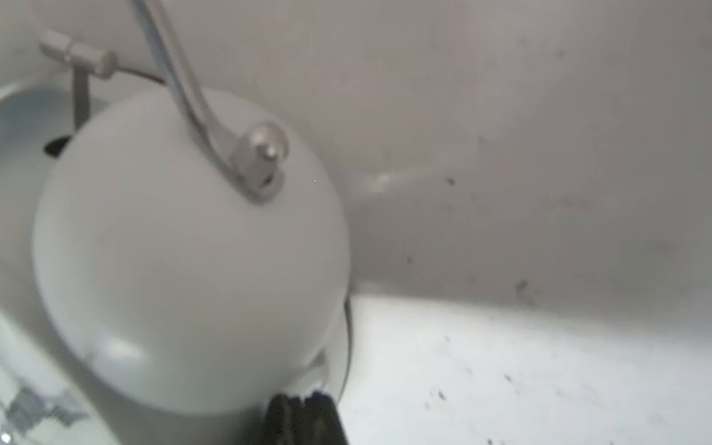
In this photo, of the point at x=507, y=311 and the point at x=447, y=95, the more distant one is the point at x=507, y=311.
The vector from the point at x=507, y=311 to the point at x=437, y=87 has a length of 47mm.
The point at x=595, y=273 lies at roughly 101mm from the camera.
The distance from the camera to the point at x=695, y=122 is 82mm.
Of the point at x=437, y=87 and the point at x=357, y=424, nearest the camera position is the point at x=437, y=87.
In camera coordinates, the point at x=708, y=113 has a depth of 81mm.
